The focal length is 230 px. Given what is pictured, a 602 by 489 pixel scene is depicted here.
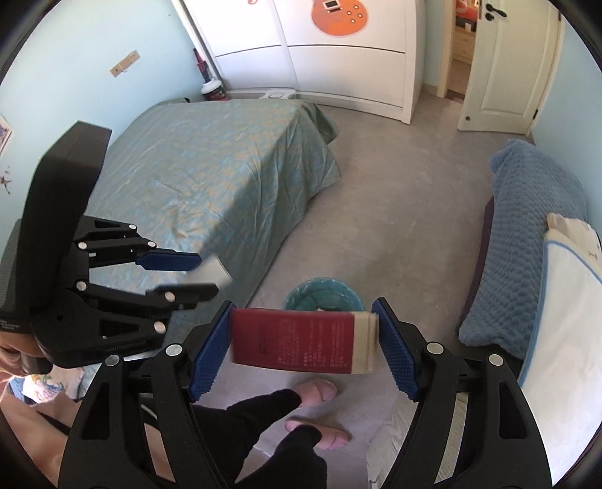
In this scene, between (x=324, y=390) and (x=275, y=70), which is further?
(x=275, y=70)

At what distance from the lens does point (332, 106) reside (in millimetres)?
1421

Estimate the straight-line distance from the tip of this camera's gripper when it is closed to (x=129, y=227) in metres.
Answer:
0.159

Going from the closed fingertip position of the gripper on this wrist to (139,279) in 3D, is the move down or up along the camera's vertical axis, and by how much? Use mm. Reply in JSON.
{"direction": "down", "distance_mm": 65}

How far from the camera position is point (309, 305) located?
79.9 centimetres

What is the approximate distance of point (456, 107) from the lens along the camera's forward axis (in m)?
1.236

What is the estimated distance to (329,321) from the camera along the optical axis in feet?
0.310

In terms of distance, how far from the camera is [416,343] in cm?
7.5

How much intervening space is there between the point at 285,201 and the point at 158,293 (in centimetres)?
78.1

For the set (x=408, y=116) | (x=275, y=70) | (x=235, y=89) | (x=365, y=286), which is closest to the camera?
(x=365, y=286)

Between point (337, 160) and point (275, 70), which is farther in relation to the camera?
point (275, 70)

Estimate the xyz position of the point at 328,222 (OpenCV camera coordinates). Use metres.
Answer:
(0.109, -0.110, 1.036)

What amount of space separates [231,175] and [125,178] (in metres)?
0.687

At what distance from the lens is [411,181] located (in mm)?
1049

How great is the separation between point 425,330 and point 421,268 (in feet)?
0.838

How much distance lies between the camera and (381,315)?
0.096 meters

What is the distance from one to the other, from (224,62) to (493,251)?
2207 millimetres

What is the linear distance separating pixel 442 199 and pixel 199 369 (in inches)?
46.88

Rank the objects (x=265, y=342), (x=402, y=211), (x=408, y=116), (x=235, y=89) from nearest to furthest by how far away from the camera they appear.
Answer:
1. (x=265, y=342)
2. (x=402, y=211)
3. (x=408, y=116)
4. (x=235, y=89)

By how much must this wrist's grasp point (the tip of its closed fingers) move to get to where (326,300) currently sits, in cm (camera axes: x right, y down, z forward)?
(7.7, 15.5, 67.5)

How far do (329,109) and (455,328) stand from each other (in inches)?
58.79

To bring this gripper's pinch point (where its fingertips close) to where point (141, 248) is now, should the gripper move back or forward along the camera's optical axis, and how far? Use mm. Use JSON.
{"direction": "forward", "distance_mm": 20}

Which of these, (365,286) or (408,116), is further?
(408,116)

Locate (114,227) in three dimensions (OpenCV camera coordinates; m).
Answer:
(-0.152, -0.015, 0.140)

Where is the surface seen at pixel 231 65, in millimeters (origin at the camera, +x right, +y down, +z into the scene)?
(-601, -1512, 1426)

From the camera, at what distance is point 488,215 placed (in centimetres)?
80.6

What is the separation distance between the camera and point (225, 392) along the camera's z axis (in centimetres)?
81.3
